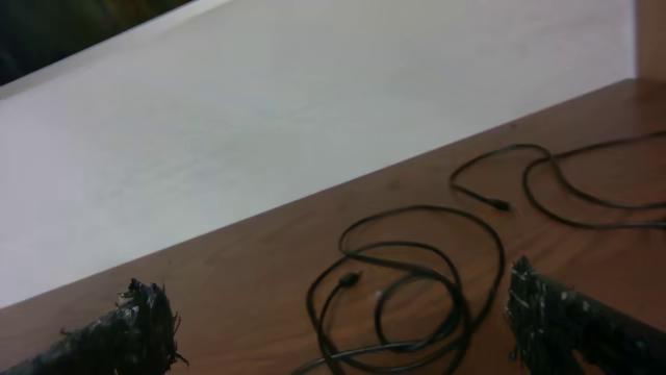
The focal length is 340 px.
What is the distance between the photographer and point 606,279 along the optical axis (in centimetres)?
28.3

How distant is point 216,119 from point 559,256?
526mm

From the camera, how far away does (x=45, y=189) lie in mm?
620

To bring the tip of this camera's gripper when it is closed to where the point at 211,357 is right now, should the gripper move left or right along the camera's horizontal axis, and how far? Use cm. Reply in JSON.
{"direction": "left", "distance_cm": 12.9}

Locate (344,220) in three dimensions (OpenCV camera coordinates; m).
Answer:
(0.023, 0.053, 0.522)

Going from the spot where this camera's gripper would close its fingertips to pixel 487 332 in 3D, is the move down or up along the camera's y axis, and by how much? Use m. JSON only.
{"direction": "down", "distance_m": 0.088}

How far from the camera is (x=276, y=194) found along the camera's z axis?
0.646 metres

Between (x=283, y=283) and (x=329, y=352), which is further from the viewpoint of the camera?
(x=283, y=283)

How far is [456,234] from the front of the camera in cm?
40.2

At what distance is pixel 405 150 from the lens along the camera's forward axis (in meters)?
0.625

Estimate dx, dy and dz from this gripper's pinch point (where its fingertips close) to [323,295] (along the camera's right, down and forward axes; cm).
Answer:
(-0.8, 9.2, 29.8)

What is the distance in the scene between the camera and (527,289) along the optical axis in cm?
8.3

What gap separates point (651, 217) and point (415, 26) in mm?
402

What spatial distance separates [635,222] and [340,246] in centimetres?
31.8

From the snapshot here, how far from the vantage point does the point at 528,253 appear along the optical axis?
0.338 meters

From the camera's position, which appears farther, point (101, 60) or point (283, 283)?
point (101, 60)

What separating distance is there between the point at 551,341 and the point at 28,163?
0.795 meters

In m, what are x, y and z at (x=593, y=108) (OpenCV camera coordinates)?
(0.430, -0.126, 0.544)

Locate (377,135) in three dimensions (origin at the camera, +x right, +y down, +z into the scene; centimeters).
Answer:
(8.5, -9.1, 61.1)

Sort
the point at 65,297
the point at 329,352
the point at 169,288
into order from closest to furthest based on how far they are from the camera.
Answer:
the point at 329,352, the point at 169,288, the point at 65,297

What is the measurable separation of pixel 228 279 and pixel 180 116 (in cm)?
29.3

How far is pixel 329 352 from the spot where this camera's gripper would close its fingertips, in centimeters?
25.6

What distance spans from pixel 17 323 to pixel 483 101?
3.092ft

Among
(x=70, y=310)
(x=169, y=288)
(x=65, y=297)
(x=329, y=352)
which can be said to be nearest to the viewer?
(x=329, y=352)

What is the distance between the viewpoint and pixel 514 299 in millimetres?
86

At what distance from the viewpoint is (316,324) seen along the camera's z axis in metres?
0.355

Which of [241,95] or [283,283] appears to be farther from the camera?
[241,95]
